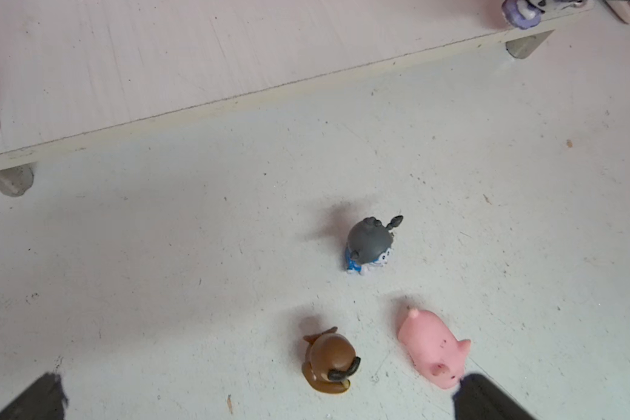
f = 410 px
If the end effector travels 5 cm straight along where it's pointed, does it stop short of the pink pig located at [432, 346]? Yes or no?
Yes.
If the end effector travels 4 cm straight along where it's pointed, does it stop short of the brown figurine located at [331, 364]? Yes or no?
Yes.
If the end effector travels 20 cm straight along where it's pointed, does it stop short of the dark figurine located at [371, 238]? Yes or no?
No.
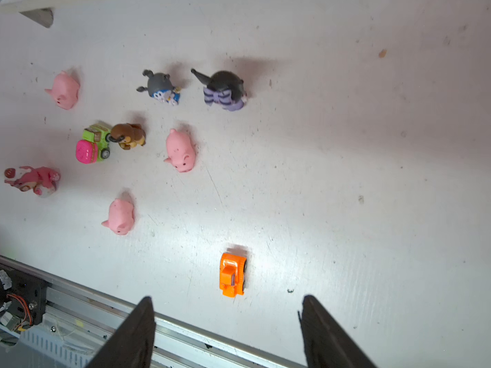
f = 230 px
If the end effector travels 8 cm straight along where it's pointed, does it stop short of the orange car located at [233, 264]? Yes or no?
Yes.
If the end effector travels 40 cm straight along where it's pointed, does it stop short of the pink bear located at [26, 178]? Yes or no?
No.
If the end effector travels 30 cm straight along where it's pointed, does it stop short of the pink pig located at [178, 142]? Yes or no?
No.
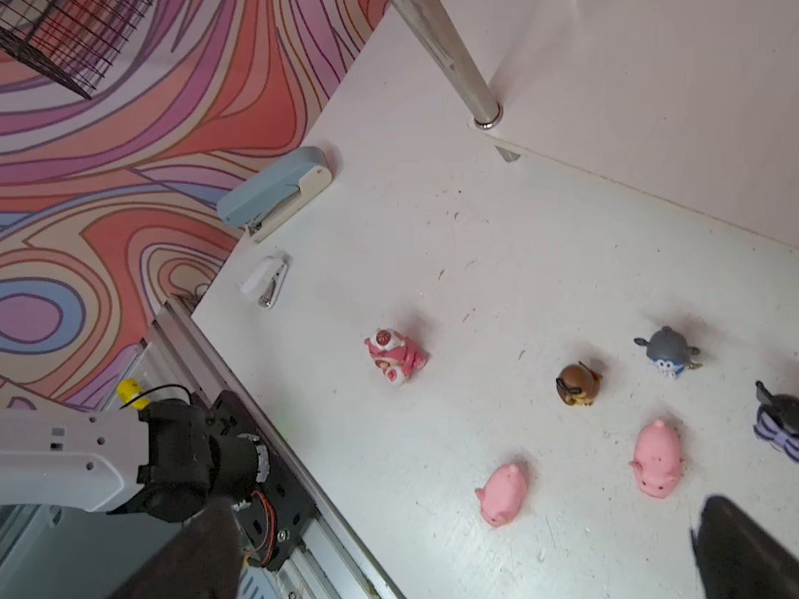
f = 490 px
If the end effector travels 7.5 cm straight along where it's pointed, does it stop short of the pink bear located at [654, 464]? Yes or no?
Yes.
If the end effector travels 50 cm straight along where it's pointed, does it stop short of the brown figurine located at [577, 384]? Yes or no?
No.
